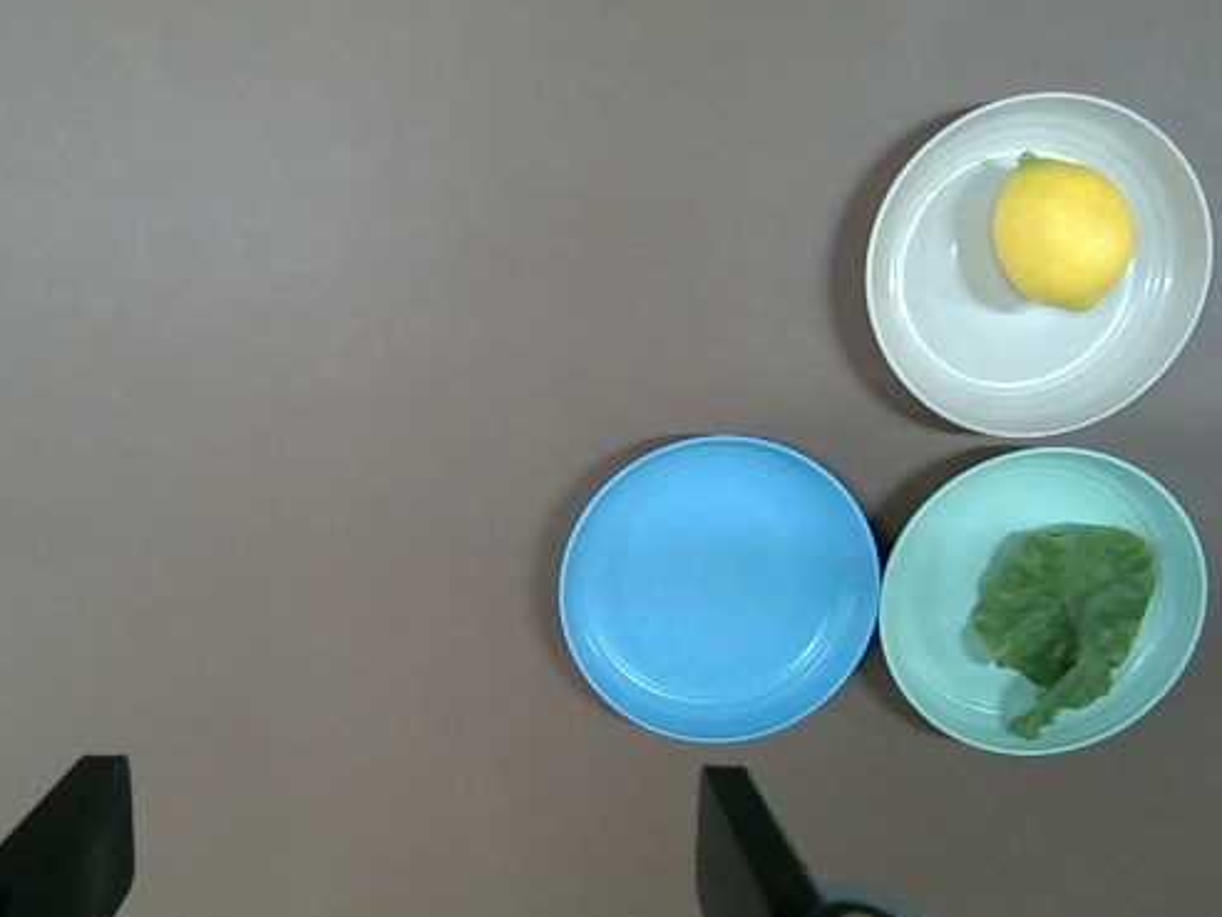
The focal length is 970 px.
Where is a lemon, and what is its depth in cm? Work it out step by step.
Location: (1061, 234)
Endpoints: (1040, 303), (1085, 168)
Size in the image = √((1085 - 1040)² + (303 - 168)²) = 142 px
Physical size ≈ 7.4 cm
Distance = focal length · physical size / size in the image = 970 · 7.4 / 142 = 50.5 cm
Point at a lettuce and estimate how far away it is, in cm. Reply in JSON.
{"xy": [1061, 617], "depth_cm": 58.8}
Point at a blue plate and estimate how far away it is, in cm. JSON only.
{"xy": [721, 587], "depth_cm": 61.3}
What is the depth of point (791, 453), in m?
0.581
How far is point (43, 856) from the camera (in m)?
0.121
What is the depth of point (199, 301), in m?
0.604
